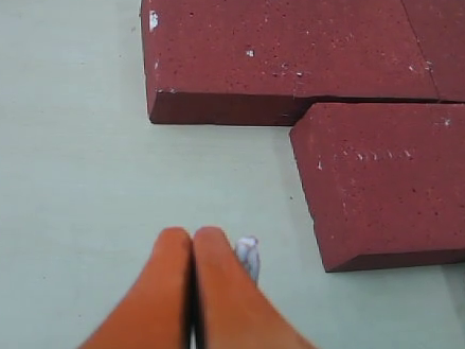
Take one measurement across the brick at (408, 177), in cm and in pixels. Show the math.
Actual span ≈ 12.7 cm
Endpoints: (408, 104), (408, 265)
Apparent span = 265 - 104 = 161 px
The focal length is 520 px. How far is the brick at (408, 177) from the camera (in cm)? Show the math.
Distance = focal length · actual span / apparent span = 520 · 12.7 / 161 = 41.0 cm
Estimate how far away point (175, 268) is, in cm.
9.5
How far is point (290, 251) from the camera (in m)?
0.394
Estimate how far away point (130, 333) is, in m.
0.075
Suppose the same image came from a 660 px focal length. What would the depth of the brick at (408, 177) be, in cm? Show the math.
Distance = focal length · actual span / apparent span = 660 · 12.7 / 161 = 52.1 cm
